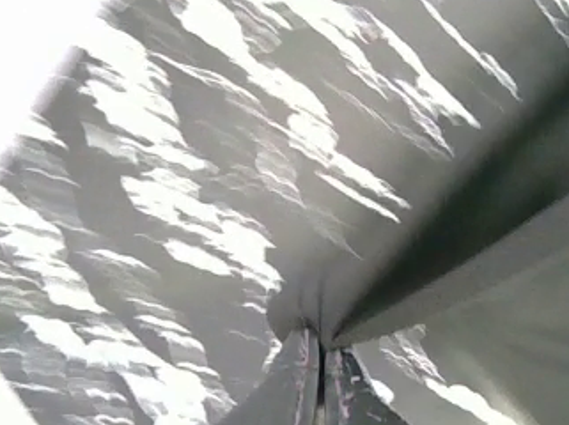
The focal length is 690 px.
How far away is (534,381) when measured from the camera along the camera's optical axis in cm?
36.4

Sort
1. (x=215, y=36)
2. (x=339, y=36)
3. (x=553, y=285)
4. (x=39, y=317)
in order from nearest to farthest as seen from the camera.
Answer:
1. (x=553, y=285)
2. (x=339, y=36)
3. (x=215, y=36)
4. (x=39, y=317)

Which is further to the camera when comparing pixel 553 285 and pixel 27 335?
pixel 27 335

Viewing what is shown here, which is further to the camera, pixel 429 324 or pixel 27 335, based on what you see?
pixel 27 335

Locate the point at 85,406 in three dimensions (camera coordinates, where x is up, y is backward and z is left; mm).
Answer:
(-141, -502, 144)

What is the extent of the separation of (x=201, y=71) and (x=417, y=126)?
0.15 metres

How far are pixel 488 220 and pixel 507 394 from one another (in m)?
0.10

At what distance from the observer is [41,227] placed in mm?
512

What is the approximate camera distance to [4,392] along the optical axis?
53.6 centimetres

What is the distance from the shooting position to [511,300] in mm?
368

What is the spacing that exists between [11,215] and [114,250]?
0.10 m

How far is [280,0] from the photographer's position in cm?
42.3

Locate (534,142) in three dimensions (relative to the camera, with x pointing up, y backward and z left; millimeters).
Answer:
(37, -361, -133)

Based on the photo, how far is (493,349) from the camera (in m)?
0.37

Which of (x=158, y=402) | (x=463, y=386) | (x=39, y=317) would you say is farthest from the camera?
(x=39, y=317)

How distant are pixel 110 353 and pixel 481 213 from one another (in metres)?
0.28

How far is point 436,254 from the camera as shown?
386 millimetres

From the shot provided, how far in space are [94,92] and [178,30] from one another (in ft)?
0.25

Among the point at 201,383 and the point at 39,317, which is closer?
the point at 201,383

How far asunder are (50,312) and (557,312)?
0.35 m

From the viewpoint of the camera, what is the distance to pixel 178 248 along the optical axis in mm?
462

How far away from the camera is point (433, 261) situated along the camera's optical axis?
1.269ft

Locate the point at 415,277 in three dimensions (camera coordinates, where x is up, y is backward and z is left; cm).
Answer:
(-3.7, -39.2, -7.5)
